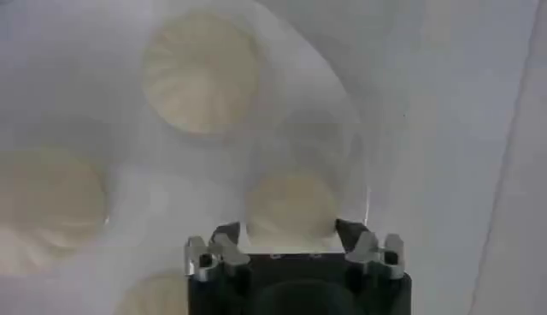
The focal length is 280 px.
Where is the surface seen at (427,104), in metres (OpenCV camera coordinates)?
(0.151, -0.057, 0.274)

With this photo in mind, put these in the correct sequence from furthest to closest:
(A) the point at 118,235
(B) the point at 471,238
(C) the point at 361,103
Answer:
(B) the point at 471,238 > (C) the point at 361,103 > (A) the point at 118,235

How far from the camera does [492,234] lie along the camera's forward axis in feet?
1.022

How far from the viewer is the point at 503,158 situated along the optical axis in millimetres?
308

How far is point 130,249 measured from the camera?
209 mm

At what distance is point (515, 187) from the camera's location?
30.4cm

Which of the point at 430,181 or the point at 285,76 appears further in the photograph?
the point at 430,181

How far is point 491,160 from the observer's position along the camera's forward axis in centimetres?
30.4

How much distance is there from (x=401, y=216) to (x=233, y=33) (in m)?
0.228

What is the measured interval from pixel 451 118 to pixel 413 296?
0.190 meters

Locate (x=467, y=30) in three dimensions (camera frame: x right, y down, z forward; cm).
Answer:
(19.6, -13.3, 28.0)

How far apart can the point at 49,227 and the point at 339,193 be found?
0.217m

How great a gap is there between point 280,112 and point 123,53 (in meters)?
0.120

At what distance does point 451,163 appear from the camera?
0.289 m

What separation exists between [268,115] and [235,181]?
0.060 meters

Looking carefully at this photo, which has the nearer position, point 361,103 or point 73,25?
point 73,25

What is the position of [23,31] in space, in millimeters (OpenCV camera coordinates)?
(-155, -80, 169)

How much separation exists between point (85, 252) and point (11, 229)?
45 mm

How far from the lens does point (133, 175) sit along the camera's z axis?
0.205 m

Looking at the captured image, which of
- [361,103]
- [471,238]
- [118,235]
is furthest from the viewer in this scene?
[471,238]

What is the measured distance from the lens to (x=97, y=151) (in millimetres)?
196

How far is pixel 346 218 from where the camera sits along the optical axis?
24.6 cm

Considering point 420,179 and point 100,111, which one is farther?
point 420,179
